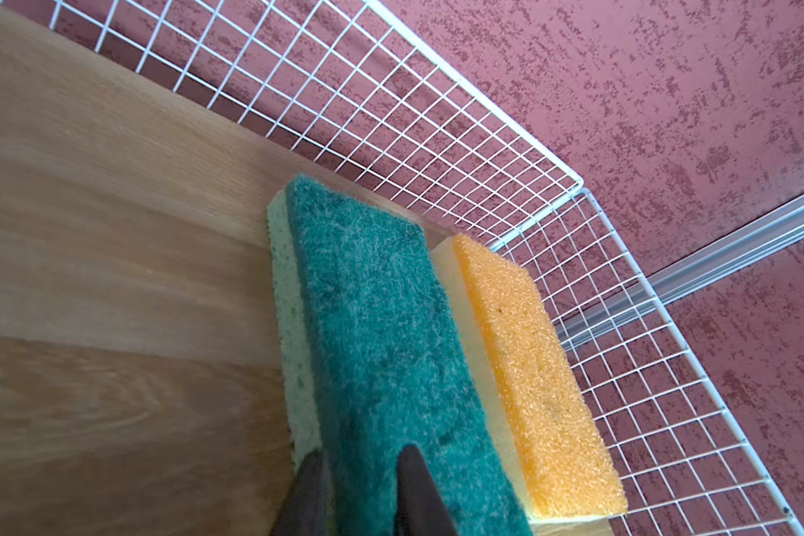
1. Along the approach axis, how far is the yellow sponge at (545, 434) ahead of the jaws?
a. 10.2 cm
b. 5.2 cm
b. 5.2 cm
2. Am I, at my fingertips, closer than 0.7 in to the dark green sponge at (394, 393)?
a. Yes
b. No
b. No
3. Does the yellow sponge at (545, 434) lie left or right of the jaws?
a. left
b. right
b. right
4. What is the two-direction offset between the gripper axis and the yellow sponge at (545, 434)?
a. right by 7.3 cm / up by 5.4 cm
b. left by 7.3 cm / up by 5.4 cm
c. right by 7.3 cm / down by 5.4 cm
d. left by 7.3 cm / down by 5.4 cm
c. right by 7.3 cm / down by 5.4 cm
